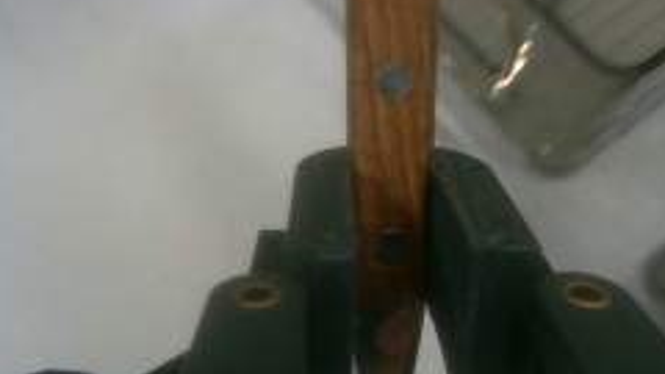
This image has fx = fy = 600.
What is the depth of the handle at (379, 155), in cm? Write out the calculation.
True size ≈ 1.1 cm
Opposite edges: (353, 155), (430, 155)
Size in pixels = 430 − 353 = 77 px
Distance from the camera = focal length × true size ÷ size in pixels = 600 × 1.1 ÷ 77 = 8.6 cm
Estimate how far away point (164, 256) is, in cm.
22.8
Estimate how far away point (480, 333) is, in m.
0.073
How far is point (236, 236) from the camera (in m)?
0.228
